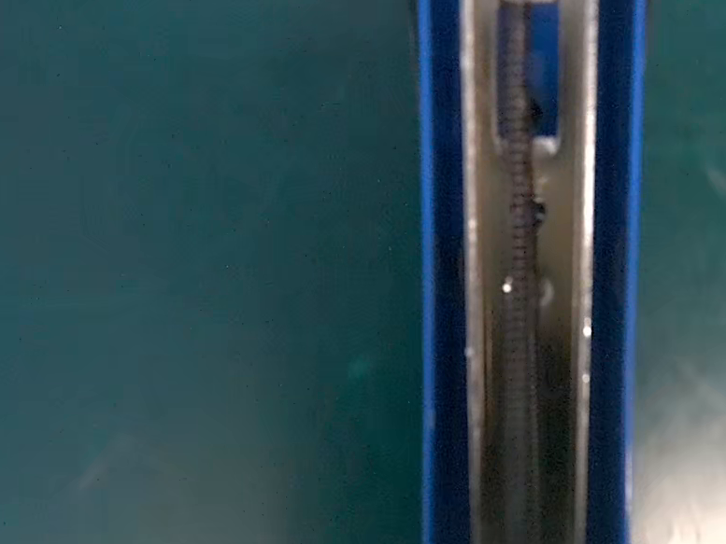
- Would the spot at pixel (213, 94) be more than 4cm from the camera in this shot? Yes or no?
- Yes
- I'm wondering how far the spot at pixel (376, 283) is from the spot at pixel (362, 148). (in centimeters)
- Roughly 2.0cm in a straight line.
- does the camera sit more than 6cm from the spot at pixel (362, 148)
Yes or no?
- Yes
